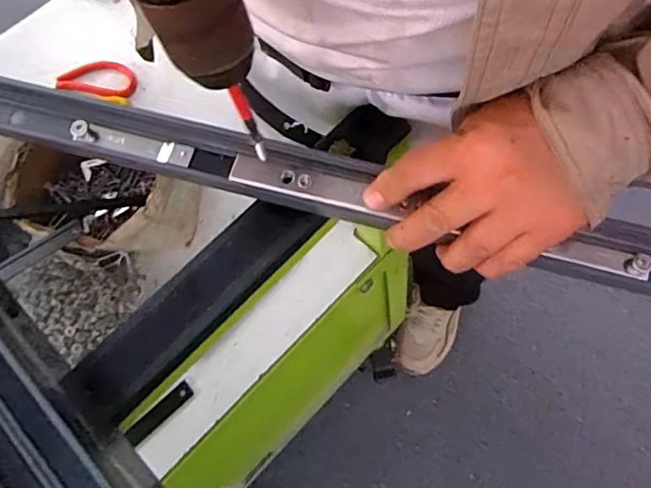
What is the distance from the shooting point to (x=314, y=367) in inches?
37.58

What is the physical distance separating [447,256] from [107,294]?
1.388ft

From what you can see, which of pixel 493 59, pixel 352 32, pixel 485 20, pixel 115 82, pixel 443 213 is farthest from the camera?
pixel 115 82

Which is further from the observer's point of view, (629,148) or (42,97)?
(42,97)

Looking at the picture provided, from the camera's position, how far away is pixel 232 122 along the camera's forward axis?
73.2cm

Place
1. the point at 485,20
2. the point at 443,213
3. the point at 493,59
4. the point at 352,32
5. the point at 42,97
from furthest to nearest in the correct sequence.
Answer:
the point at 42,97
the point at 443,213
the point at 352,32
the point at 493,59
the point at 485,20

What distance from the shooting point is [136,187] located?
0.682m

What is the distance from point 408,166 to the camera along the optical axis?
303 millimetres

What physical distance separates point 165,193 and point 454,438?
2.761 feet

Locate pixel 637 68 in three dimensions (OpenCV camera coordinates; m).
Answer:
(0.163, -0.091, 0.266)

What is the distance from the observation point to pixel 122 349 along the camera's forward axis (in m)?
0.368

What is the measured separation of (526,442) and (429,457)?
0.671 feet

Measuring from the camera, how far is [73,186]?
2.221ft

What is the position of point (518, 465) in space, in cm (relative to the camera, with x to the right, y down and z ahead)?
(39.7, 44.8, 112.9)

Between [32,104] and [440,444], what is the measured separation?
3.329 feet

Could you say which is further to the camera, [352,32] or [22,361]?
[22,361]

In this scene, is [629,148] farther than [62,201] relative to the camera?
No

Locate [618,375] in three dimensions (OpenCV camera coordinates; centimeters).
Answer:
(64.2, 28.6, 117.2)

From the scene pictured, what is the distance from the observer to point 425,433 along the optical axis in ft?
3.803

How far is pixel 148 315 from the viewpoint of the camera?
1.228ft

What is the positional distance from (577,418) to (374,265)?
2.578 ft

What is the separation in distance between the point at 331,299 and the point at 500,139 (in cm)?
36.2

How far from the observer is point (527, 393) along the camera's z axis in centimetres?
116.4
